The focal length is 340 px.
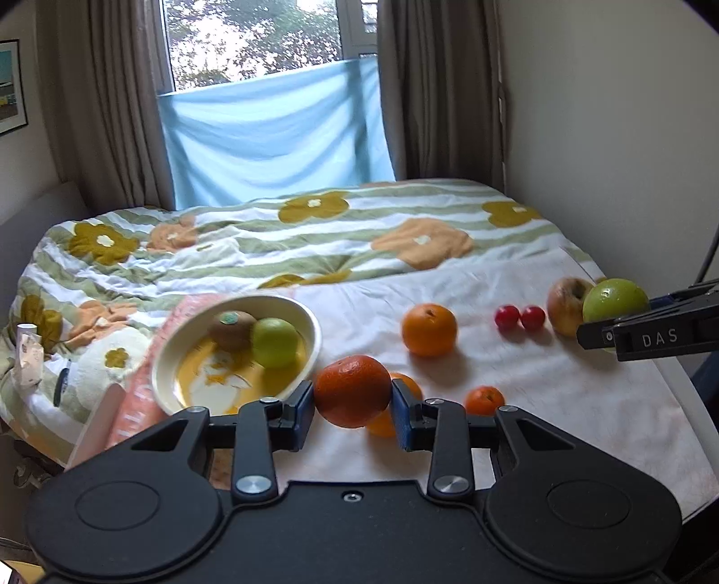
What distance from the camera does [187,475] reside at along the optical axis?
60 millimetres

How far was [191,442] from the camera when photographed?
75mm

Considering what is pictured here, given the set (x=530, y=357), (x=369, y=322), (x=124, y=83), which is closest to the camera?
(x=530, y=357)

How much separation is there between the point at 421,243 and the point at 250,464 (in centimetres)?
90.3

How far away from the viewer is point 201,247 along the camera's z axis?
1.062 metres

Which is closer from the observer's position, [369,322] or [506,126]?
[369,322]

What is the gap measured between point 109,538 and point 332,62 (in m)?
1.706

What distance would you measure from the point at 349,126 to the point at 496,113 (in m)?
0.700

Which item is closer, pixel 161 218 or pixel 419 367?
pixel 419 367

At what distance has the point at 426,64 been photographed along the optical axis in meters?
1.127

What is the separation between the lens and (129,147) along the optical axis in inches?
46.12

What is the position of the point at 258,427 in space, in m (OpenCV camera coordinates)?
(-0.026, 0.032, 0.087)

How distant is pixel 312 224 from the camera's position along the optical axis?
107.4cm

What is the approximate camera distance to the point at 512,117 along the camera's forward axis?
3.799ft

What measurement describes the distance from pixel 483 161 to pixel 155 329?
1512 mm

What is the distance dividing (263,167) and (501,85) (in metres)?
1.201

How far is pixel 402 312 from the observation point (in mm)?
409

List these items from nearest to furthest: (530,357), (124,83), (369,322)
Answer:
(530,357) < (369,322) < (124,83)

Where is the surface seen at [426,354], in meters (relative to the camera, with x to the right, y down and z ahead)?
(0.076, 0.043, 0.336)

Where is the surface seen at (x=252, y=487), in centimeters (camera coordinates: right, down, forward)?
(-2.1, 3.6, 6.1)

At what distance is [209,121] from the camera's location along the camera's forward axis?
1.325 m

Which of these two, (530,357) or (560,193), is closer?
(530,357)

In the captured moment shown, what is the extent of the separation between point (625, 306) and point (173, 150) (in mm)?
1820
